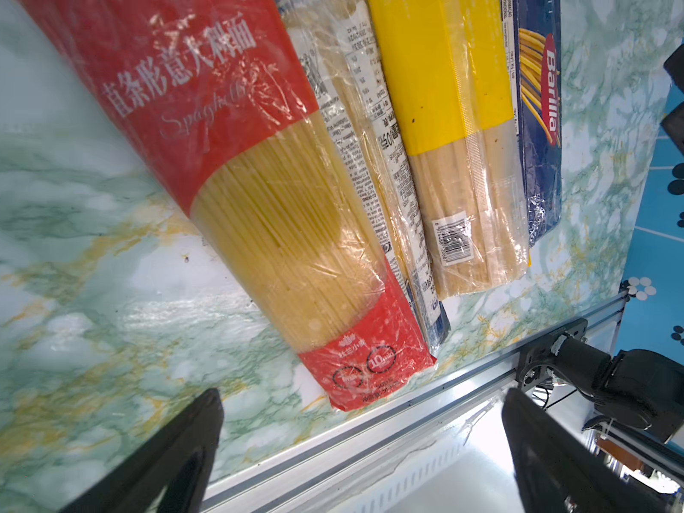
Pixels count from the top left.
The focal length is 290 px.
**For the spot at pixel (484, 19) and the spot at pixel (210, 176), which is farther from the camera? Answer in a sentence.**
Ranking the spot at pixel (484, 19) and the spot at pixel (210, 176) by depth, the farther comes out as the spot at pixel (484, 19).

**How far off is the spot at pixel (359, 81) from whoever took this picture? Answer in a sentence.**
In camera coordinates, the spot at pixel (359, 81) has a depth of 0.153 metres.

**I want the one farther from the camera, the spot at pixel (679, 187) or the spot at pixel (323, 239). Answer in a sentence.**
In terms of distance to the camera, between the spot at pixel (679, 187) and the spot at pixel (323, 239) the larger belongs to the spot at pixel (679, 187).

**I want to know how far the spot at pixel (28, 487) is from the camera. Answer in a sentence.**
Seen from the camera, the spot at pixel (28, 487) lies at a depth of 0.160 metres.

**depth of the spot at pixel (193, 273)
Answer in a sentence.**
The camera sees the spot at pixel (193, 273) at a depth of 0.170 metres.

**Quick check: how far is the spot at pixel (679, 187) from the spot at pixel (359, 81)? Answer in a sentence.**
The spot at pixel (679, 187) and the spot at pixel (359, 81) sit about 0.722 metres from each other.

